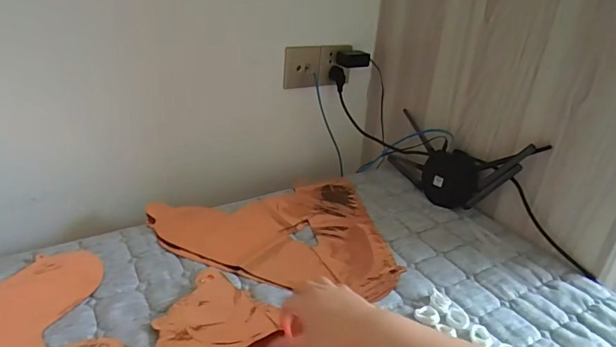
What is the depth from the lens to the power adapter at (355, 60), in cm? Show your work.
Opposite edges: (335, 59), (370, 59)
Actual size across the line of sight: about 8.0 cm
Size in pixels = 370 - 335 = 35 px
Focal length: about 420 px
Depth = focal length * actual size / size in pixels = 420 * 8.0 / 35 = 96.0 cm
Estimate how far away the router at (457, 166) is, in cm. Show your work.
Opposite edges: (402, 110), (551, 148)
Actual size across the line of sight: about 30.4 cm
Size in pixels = sqrt((551 - 402)^2 + (148 - 110)^2) = 154 px
Depth = focal length * actual size / size in pixels = 420 * 30.4 / 154 = 82.9 cm
